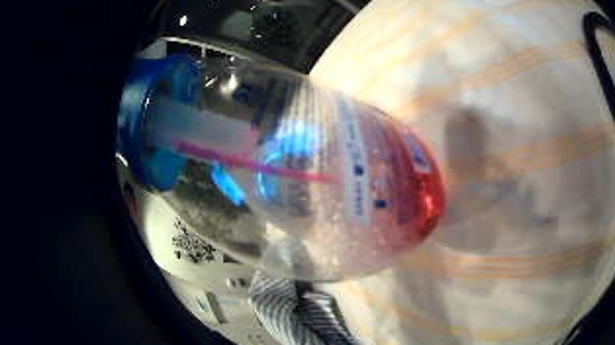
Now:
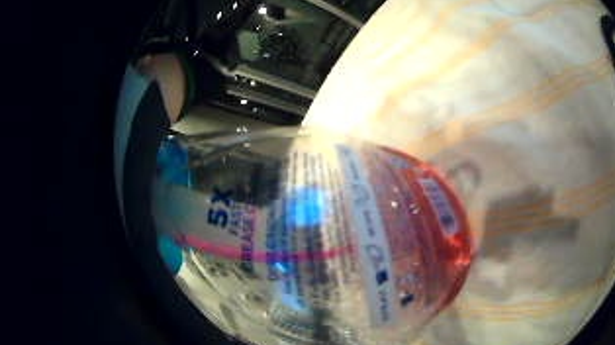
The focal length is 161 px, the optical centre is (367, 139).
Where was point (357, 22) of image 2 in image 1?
[354, 8]
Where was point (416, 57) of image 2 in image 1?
[403, 39]
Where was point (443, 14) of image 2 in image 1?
[432, 5]
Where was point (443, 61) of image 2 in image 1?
[425, 43]
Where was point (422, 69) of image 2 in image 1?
[406, 49]
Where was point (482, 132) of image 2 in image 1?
[453, 98]
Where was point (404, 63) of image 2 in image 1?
[392, 44]
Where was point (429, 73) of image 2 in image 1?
[413, 52]
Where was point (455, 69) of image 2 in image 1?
[435, 49]
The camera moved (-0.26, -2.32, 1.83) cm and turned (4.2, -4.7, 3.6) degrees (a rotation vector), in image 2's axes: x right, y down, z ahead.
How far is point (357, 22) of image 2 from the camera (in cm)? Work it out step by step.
Match in image 1: (354, 8)
Lens distortion: too large to triangulate
Depth by eye ≈ 93.7 cm
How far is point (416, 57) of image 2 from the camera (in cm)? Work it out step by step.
Match in image 1: (403, 39)
Lens distortion: too large to triangulate
Depth by eye ≈ 15.7 cm
